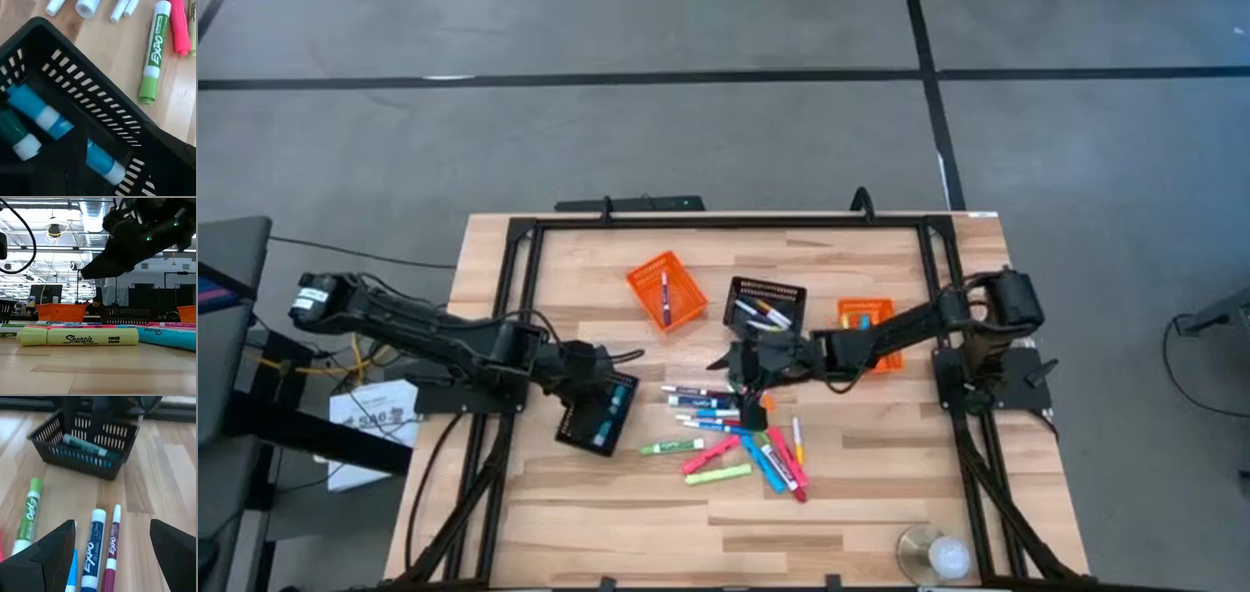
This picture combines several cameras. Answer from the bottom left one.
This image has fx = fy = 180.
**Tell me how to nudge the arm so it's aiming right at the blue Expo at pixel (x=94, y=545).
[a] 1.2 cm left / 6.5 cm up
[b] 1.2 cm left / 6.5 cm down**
b

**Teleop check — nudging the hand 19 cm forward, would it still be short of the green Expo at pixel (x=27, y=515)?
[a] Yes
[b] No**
b

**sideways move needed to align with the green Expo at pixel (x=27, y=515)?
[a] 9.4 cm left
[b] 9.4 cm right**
a

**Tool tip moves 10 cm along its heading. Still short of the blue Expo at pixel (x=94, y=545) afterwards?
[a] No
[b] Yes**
a

